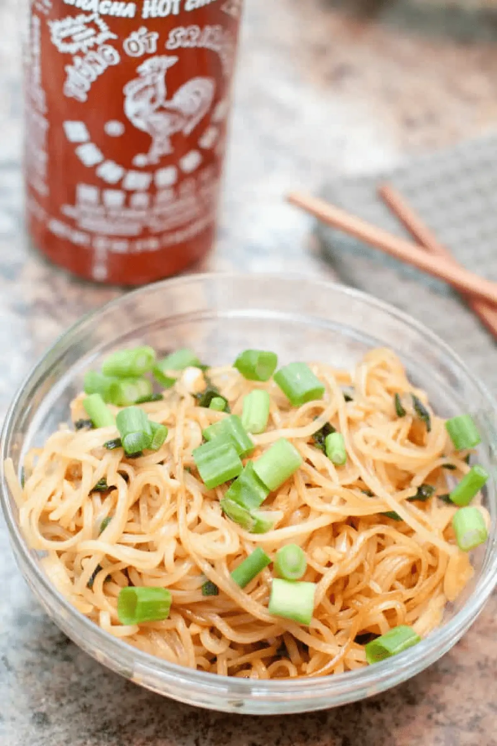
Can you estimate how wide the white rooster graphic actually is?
Somewhere near 2.7 centimetres.

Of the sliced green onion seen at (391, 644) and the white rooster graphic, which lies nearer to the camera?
The sliced green onion, it seems.

